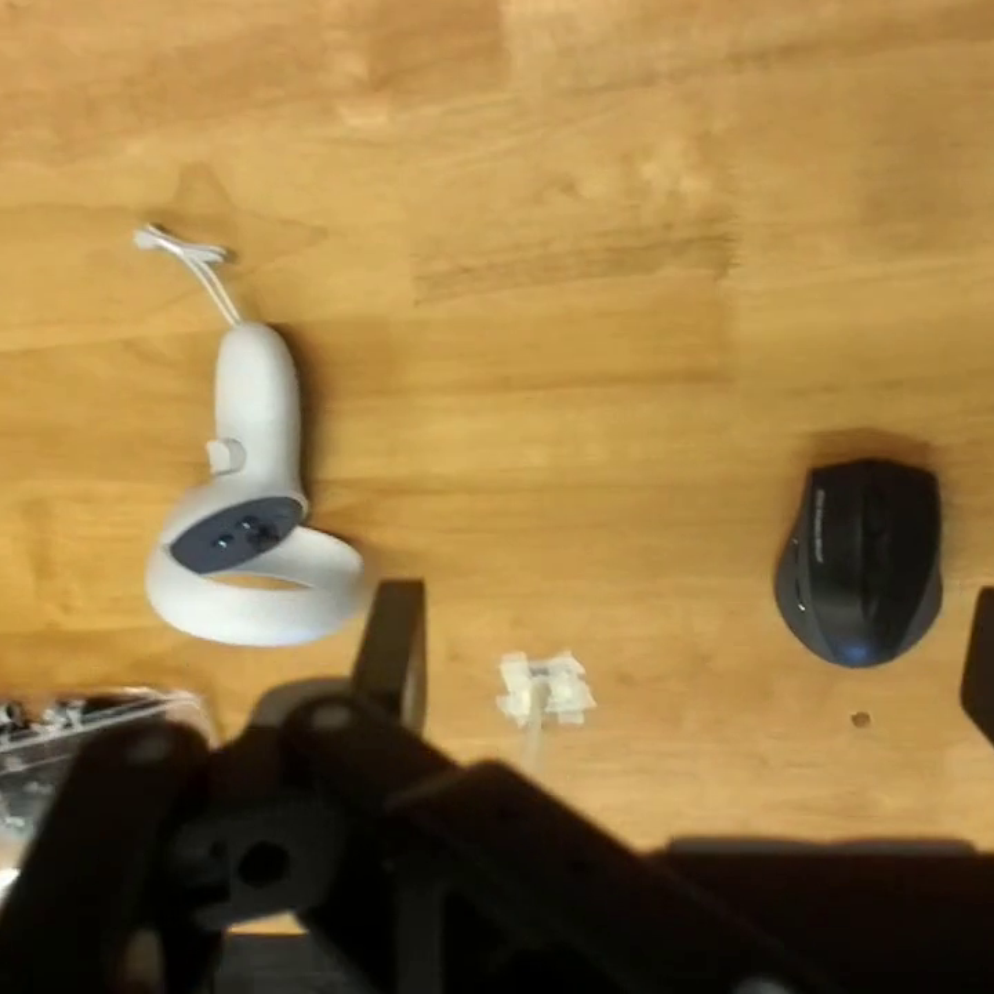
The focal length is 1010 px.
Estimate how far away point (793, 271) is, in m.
0.411
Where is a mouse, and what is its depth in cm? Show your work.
Location: (856, 581)
Edge pixels: (778, 565), (938, 561)
Size in pixels = sqrt((938 - 778)**2 + (565 - 561)**2) = 160 px
Physical size ~ 6.6 cm
Distance = focal length * physical size / size in pixels = 1010 * 6.6 / 160 = 41.7 cm
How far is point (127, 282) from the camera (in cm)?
45.5
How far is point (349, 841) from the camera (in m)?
0.109
